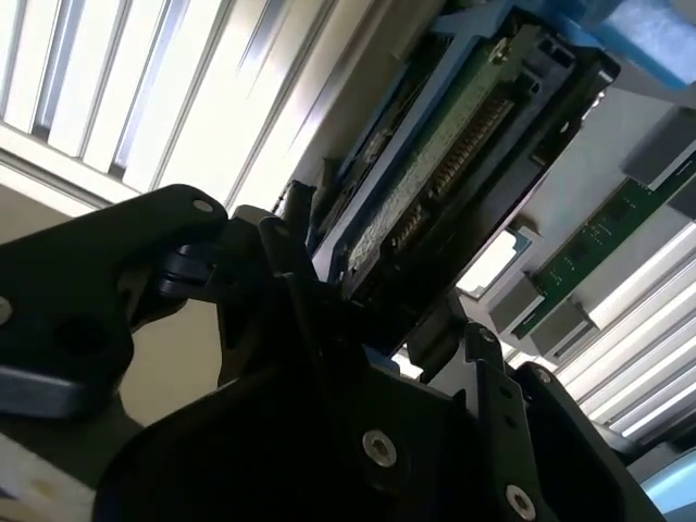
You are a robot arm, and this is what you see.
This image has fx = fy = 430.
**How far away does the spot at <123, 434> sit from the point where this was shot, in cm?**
6.1 cm.

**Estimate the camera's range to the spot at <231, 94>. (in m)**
0.215 m.

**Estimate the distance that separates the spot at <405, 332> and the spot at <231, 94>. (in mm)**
168 mm.

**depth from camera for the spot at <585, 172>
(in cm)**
22.1 cm.

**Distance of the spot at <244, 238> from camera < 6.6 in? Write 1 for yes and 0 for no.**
1

